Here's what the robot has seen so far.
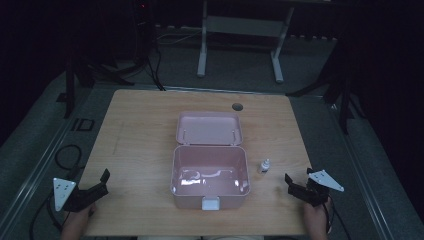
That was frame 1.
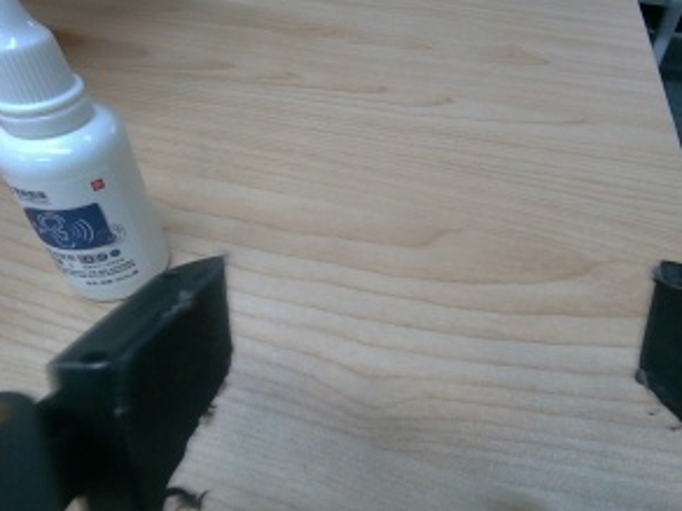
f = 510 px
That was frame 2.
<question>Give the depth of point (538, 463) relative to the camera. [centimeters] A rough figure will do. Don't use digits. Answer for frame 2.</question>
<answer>twelve centimetres</answer>
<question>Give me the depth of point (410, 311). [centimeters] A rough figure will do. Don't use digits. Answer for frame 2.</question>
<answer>fifteen centimetres</answer>
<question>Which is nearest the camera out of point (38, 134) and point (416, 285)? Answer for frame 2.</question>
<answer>point (38, 134)</answer>
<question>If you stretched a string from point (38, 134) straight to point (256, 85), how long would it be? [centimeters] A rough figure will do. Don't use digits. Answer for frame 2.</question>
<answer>fifteen centimetres</answer>
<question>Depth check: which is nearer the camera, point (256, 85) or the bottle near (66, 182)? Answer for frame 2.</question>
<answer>the bottle near (66, 182)</answer>
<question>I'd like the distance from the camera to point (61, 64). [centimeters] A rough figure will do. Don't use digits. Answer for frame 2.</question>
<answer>thirteen centimetres</answer>
